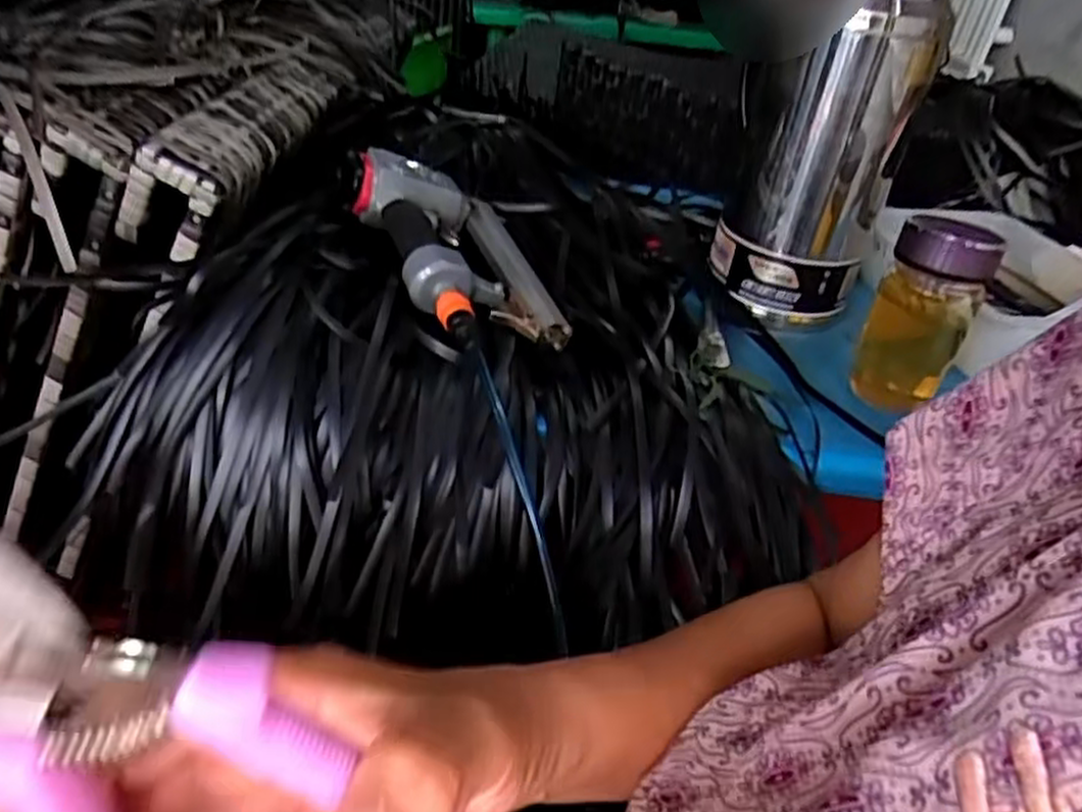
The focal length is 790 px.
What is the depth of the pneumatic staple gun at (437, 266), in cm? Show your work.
Opposite edges: (361, 153), (564, 344)
Real size ≈ 24.9 cm
Size in pixels = √((564 − 361)² + (344 − 153)²) = 279 px
Distance from the camera = focal length × real size / size in pixels = 790 × 24.9 / 279 = 70.5 cm
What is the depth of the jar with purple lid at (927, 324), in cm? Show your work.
Opposite edges: (959, 220), (883, 410)
Real size ≈ 17.4 cm
Size in pixels = √((959 − 883)² + (410 − 220)²) = 205 px
Distance from the camera = focal length × real size / size in pixels = 790 × 17.4 / 205 = 67.1 cm
